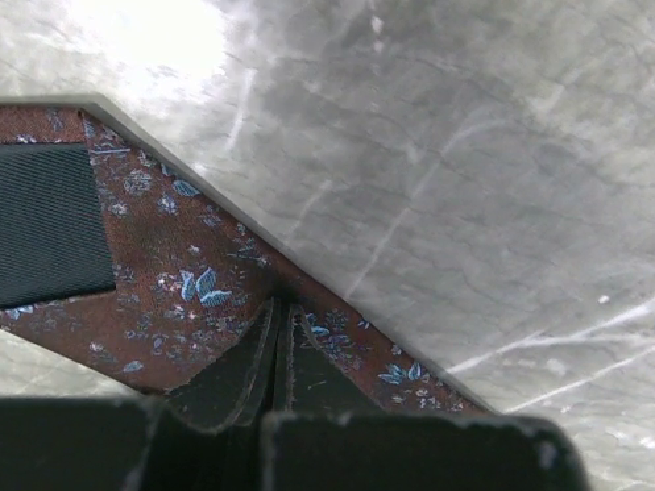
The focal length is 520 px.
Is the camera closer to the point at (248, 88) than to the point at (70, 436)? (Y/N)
N.

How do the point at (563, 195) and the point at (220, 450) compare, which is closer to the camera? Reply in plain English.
The nearer one is the point at (220, 450).

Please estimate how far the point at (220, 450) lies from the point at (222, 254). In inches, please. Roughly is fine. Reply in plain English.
Around 4 inches.

